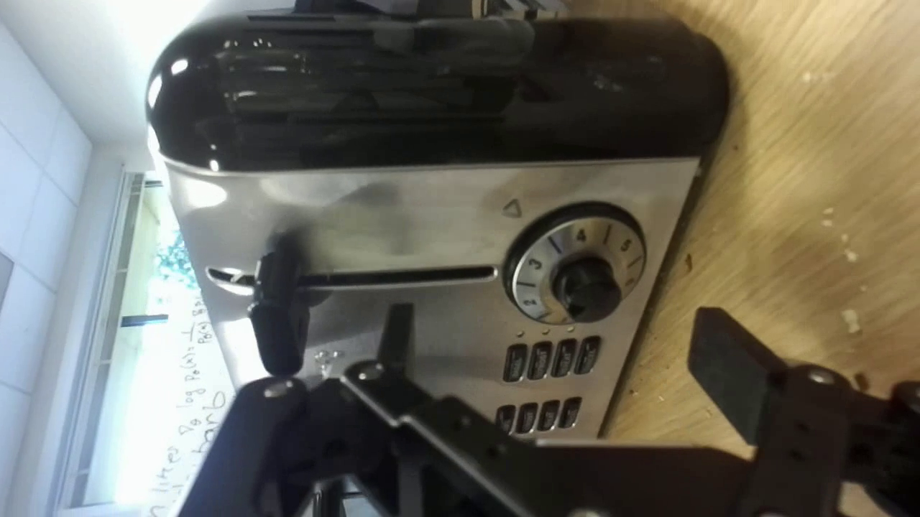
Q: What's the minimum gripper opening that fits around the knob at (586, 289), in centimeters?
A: 2
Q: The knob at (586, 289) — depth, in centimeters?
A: 17
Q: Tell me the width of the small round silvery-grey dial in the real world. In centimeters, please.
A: 5
